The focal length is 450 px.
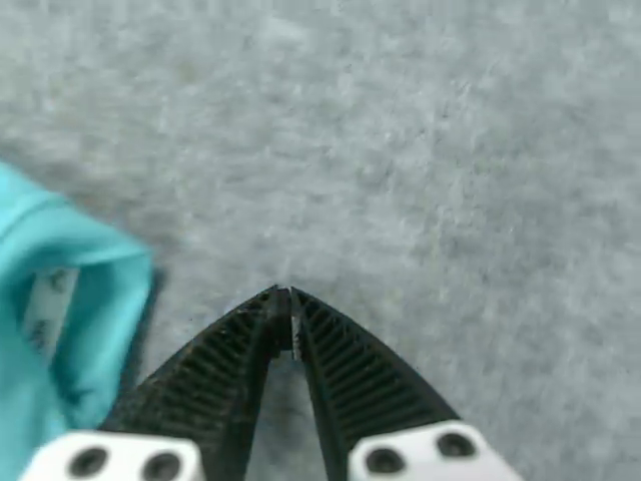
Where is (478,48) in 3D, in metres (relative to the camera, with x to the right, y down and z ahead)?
(0.063, -0.071, 0.175)

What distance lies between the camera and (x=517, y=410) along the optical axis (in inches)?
6.16

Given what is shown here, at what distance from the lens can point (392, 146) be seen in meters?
0.16

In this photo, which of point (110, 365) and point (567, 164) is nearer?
point (110, 365)

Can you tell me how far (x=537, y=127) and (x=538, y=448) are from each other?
0.12 meters

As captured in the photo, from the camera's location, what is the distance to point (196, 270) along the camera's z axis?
149 mm

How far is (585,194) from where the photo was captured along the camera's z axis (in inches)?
6.76

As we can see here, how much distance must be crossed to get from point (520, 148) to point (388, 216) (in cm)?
5.8

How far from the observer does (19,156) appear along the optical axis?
0.480 feet

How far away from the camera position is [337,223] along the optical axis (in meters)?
0.16

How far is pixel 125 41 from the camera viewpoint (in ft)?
0.51

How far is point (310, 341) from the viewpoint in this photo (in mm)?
110

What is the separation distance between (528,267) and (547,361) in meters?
0.03

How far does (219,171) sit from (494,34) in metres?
0.12

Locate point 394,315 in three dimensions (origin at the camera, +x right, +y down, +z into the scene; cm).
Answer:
(2.7, 2.8, 15.5)

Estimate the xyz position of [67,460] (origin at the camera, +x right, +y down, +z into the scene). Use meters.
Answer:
(-0.039, 0.036, 0.072)

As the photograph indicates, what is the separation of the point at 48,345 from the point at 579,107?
0.662 feet

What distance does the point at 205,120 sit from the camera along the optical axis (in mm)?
156

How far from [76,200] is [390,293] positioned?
107 mm
